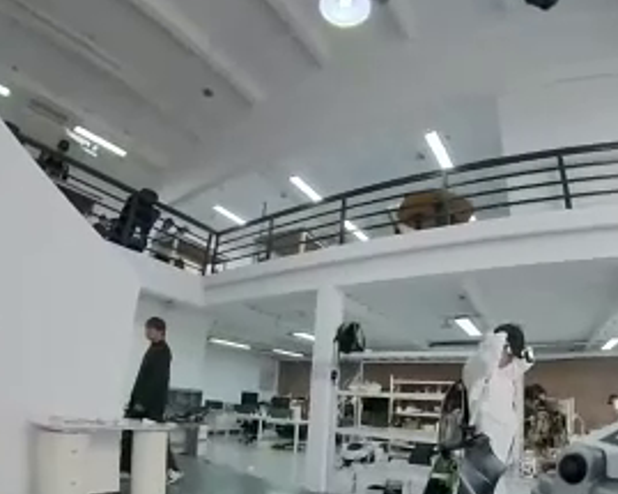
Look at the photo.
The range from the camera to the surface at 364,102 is 4.5m.
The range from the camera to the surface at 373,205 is 4.4m.
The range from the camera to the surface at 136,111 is 5.6m.
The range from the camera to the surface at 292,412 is 5.6m.
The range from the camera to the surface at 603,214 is 2.4m.
